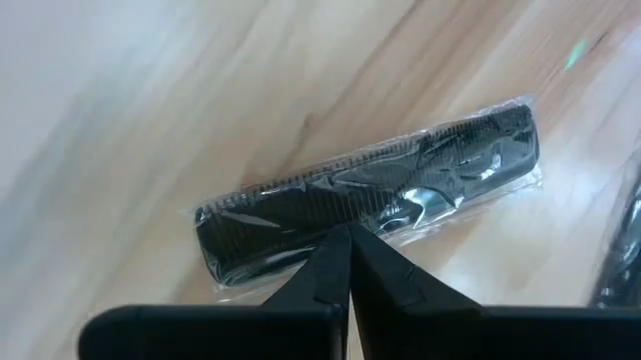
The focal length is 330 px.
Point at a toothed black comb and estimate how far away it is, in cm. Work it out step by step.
Pixel: (386, 186)
Edge pixels: (203, 249), (536, 135)
Size in pixels = √((536 - 203)² + (249 - 135)²) = 352 px
Physical size ≈ 11.1 cm
Distance from the camera = focal length × physical size / size in pixels = 330 × 11.1 / 352 = 10.4 cm
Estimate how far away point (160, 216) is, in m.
0.08
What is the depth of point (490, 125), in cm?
10.3
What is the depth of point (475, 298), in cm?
12.0
